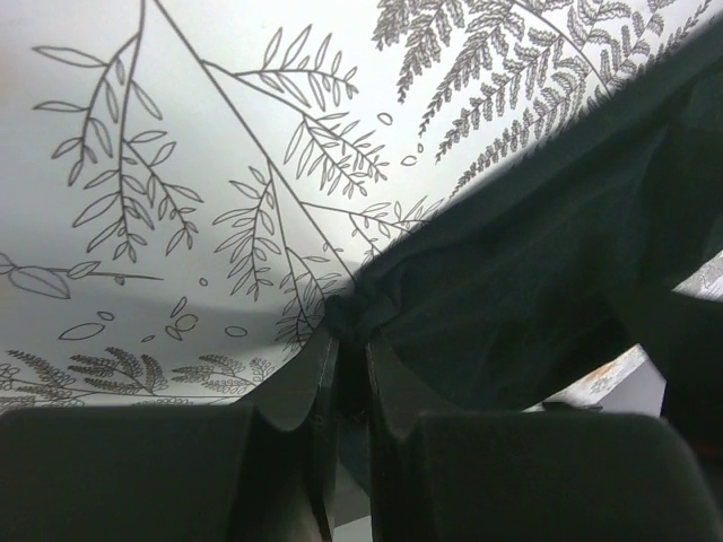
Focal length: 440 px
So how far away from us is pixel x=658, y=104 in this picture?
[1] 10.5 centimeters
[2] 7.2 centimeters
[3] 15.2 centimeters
[3]
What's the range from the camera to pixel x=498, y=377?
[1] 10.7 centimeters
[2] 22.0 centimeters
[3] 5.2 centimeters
[2]
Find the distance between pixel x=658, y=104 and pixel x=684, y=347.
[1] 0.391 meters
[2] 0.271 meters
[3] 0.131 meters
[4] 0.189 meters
[3]
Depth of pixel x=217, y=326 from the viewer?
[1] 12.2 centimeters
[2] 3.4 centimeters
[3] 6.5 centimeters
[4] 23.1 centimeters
[1]
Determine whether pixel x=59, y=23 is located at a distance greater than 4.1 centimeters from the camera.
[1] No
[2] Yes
[2]
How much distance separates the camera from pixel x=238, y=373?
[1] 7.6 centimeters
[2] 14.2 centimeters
[2]
